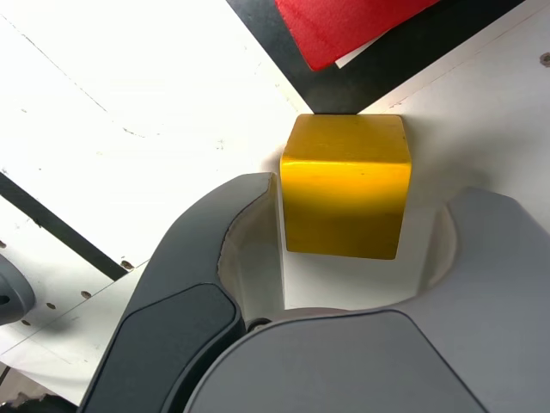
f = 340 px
What is the 3D position of the black strip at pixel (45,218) relative to the camera, given as x, y, z in cm with axes x right, y down, z forward? -> (-14.7, 0.8, 21.5)
